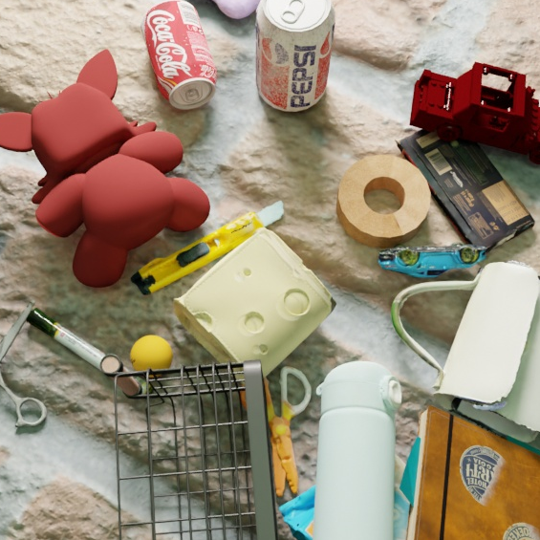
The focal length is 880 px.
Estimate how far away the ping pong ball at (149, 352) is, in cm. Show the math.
Edges: (129, 352), (173, 352)
True size across the view ≈ 4.1 cm
Apparent size = 173 − 129 = 44 px
Distance = focal length × true size ÷ apparent size = 880 × 4.1 ÷ 44 = 82.0 cm
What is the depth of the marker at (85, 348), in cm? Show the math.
Edges: (32, 309), (143, 392)
True size across the view ≈ 13.4 cm
Apparent size = √((143 − 32)² + (392 − 309)²) = 139 px
Distance = focal length × true size ÷ apparent size = 880 × 13.4 ÷ 139 = 84.8 cm
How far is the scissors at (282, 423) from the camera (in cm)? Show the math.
Edges: (285, 366), (297, 494)
True size across the view ≈ 12.1 cm
Apparent size = √((297 − 285)² + (494 − 366)²) = 129 px
Distance = focal length × true size ÷ apparent size = 880 × 12.1 ÷ 129 = 82.5 cm
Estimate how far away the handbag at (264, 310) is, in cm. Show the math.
Edges: (204, 348), (301, 259)
True size across the view ≈ 12.5 cm
Apparent size = √((301 − 204)² + (348 − 259)²) = 132 px
Distance = focal length × true size ÷ apparent size = 880 × 12.5 ÷ 132 = 83.3 cm
